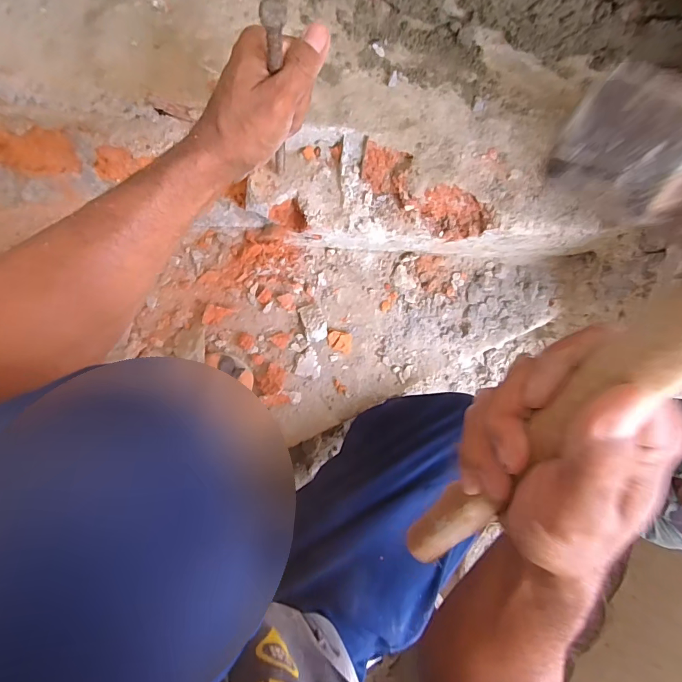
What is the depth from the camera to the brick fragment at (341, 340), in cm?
60.7
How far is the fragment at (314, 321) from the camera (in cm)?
59.5
